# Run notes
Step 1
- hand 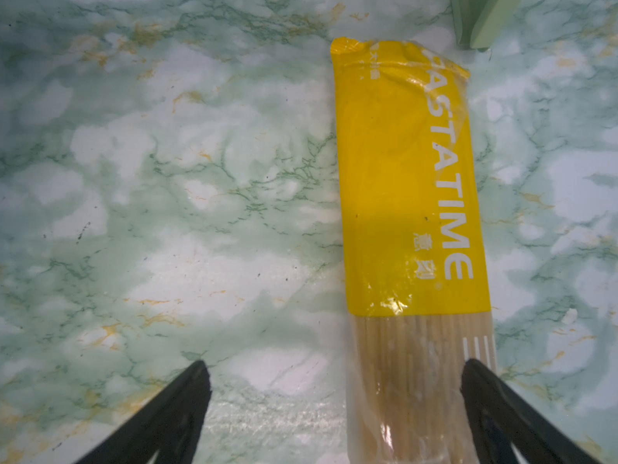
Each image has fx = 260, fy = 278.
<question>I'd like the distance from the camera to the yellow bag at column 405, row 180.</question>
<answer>13.3 centimeters</answer>
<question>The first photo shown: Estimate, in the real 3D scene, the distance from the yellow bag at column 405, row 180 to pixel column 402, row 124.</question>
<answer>3.0 centimeters</answer>
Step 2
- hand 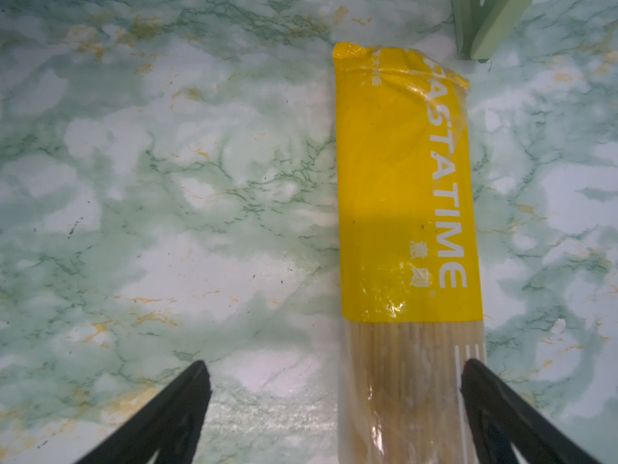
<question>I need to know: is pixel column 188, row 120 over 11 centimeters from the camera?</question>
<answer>yes</answer>
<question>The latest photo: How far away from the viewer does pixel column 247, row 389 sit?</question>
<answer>16.2 centimeters</answer>
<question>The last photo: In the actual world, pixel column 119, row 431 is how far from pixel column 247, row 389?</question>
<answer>10.3 centimeters</answer>
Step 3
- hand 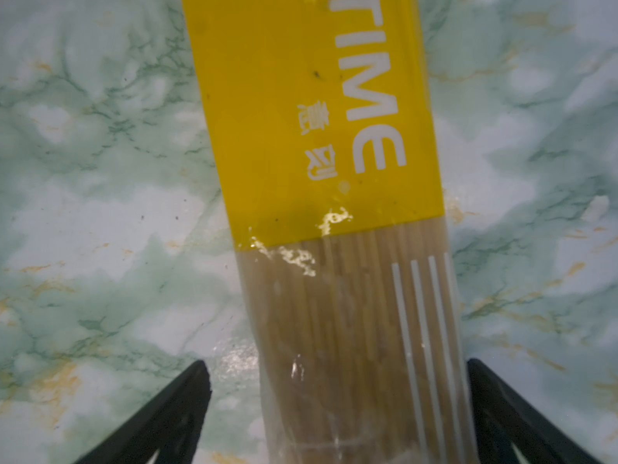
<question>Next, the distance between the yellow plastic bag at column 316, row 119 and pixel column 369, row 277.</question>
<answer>4.7 centimeters</answer>
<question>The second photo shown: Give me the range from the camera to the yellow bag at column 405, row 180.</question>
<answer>13.4 centimeters</answer>
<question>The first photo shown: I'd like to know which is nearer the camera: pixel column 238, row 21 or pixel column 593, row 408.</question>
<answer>pixel column 593, row 408</answer>
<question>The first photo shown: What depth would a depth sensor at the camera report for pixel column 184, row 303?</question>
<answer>17.3 centimeters</answer>
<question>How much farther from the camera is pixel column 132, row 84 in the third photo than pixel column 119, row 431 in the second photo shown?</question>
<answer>5.8 centimeters</answer>
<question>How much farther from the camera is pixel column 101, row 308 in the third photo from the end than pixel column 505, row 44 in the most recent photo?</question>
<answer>8.9 centimeters</answer>
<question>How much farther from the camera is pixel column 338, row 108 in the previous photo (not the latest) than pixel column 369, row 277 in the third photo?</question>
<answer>7.2 centimeters</answer>
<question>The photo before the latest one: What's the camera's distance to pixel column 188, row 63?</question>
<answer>18.8 centimeters</answer>
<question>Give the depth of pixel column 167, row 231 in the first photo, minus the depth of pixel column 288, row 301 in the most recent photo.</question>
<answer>9.6 centimeters</answer>
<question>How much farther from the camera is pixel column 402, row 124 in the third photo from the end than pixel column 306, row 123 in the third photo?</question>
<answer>5.9 centimeters</answer>
